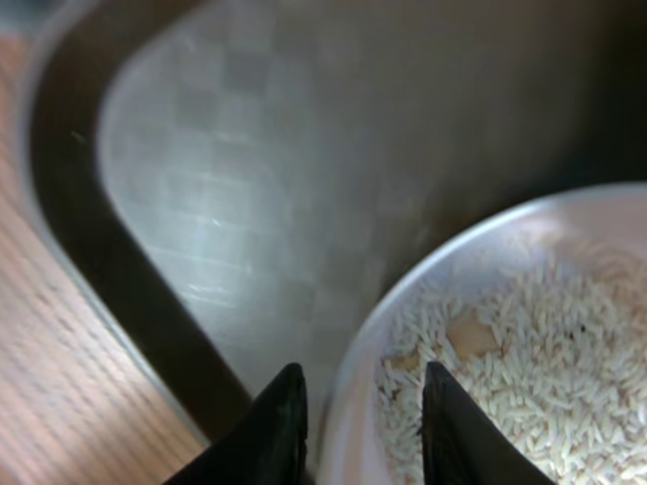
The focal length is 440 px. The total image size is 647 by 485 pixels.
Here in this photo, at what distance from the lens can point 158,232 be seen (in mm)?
136

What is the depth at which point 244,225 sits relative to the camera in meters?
0.13

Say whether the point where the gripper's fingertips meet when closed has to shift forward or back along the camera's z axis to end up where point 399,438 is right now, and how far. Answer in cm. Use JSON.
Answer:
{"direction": "forward", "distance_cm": 3.0}

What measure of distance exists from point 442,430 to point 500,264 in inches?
2.27

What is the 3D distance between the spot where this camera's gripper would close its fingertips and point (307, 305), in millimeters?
45

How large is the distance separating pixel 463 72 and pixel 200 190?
0.270 feet

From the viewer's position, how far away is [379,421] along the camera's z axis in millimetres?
124

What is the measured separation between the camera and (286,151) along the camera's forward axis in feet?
0.42

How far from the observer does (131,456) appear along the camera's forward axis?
156mm

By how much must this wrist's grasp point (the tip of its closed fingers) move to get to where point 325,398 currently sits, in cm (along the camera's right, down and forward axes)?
(-0.7, 1.5, 4.4)

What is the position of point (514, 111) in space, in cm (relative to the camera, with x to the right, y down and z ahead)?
(5.3, -3.6, 11.7)

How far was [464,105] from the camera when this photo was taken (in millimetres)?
118

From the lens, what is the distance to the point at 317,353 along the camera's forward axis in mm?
138

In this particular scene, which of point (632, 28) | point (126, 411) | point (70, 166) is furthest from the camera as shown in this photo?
point (126, 411)

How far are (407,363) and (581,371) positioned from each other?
4.8cm

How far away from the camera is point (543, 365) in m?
0.12

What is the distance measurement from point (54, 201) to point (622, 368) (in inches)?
6.53

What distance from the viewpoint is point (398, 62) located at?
0.12 m

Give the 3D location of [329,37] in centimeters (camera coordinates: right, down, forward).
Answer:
(0.2, -5.6, 11.9)

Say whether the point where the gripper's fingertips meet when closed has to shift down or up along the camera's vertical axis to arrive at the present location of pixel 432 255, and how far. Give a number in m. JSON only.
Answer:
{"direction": "up", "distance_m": 0.031}

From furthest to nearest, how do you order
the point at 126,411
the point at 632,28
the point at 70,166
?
the point at 126,411
the point at 70,166
the point at 632,28

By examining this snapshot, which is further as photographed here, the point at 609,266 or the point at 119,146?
the point at 119,146

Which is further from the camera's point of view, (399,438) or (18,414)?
(18,414)

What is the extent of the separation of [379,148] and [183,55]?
6.0cm

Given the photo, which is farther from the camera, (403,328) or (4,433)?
(4,433)

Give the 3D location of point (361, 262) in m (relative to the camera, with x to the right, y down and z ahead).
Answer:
(0.012, 0.006, 0.131)
